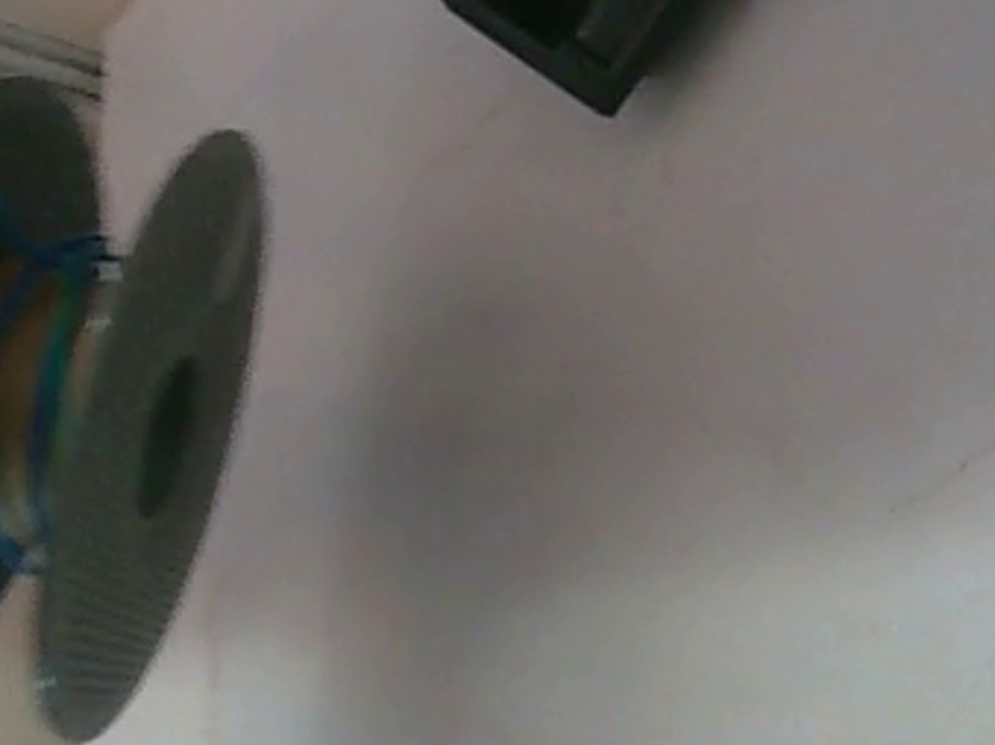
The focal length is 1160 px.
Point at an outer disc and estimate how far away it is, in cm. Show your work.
Location: (142, 456)
Edges: (51, 727), (250, 147)
Size in pixels = sqrt((250 - 51)^2 + (727 - 147)^2) = 613 px
True size ≈ 18.2 cm
Distance from the camera = focal length * true size / size in pixels = 1160 * 18.2 / 613 = 34.4 cm
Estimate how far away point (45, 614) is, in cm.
29.0
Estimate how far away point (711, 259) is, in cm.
38.5
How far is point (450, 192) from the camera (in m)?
0.506
